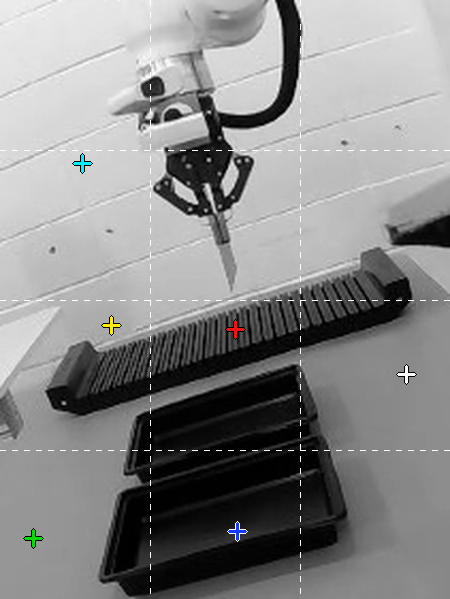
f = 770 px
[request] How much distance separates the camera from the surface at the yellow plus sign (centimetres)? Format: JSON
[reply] {"estimate_cm": 219.1}
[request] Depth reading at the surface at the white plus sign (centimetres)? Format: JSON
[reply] {"estimate_cm": 77.0}
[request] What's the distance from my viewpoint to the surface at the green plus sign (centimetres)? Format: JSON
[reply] {"estimate_cm": 69.0}
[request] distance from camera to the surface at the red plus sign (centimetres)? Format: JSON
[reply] {"estimate_cm": 102.7}
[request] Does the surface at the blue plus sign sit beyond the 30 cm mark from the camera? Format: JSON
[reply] {"estimate": true}
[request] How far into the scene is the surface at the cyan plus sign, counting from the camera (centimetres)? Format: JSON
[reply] {"estimate_cm": 204.0}
